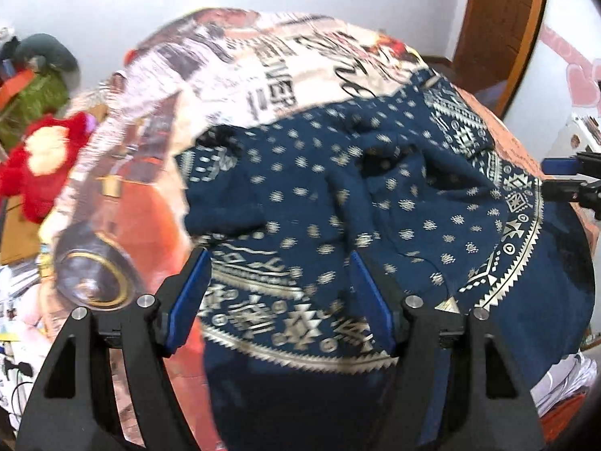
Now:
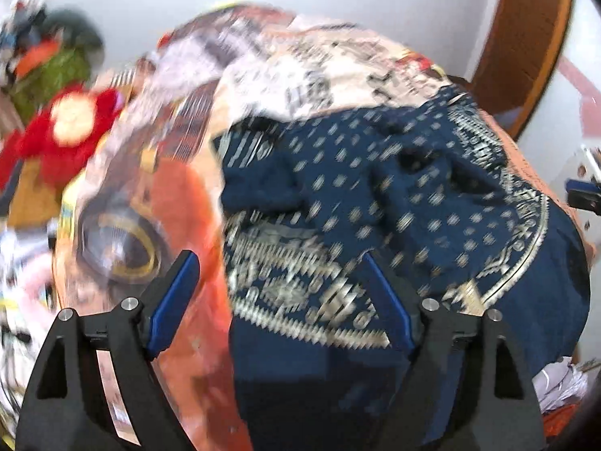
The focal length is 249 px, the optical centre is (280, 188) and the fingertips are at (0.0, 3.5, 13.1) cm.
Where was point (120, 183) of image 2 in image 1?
[89, 212]
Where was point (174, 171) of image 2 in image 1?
[139, 194]
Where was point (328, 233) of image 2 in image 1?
[289, 251]
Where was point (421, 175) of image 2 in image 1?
[391, 176]
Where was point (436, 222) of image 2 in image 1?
[408, 232]
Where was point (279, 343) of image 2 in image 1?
[249, 366]
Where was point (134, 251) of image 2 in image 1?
[106, 283]
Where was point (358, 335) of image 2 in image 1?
[326, 360]
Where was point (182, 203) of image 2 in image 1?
[148, 228]
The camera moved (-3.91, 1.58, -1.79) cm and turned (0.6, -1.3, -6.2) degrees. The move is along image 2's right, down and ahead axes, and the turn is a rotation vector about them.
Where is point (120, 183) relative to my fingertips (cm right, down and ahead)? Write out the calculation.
Match in image 1: (89, 212)
Lens distortion: too large to triangulate
Estimated depth ~ 26.5 cm
Right of the camera ~ -20.0 cm
Down from the camera ~ -0.7 cm
From the fingertips = (right, down, depth) - fingertips = (-20.0, -0.7, 26.5) - (0.0, 3.5, 13.1) = (-20.0, -4.2, 13.4) cm
Between the fingers? no
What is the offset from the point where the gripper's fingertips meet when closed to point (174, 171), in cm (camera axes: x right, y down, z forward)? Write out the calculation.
Match in image 1: (139, 194)
Lens distortion: too large to triangulate
Estimated depth ~ 31.6 cm
Right of the camera ~ -14.4 cm
Down from the camera ~ -2.4 cm
From the fingertips = (right, down, depth) - fingertips = (-14.4, -2.4, 31.6) - (0.0, 3.5, 13.1) = (-14.4, -5.9, 18.5) cm
Between the fingers? no
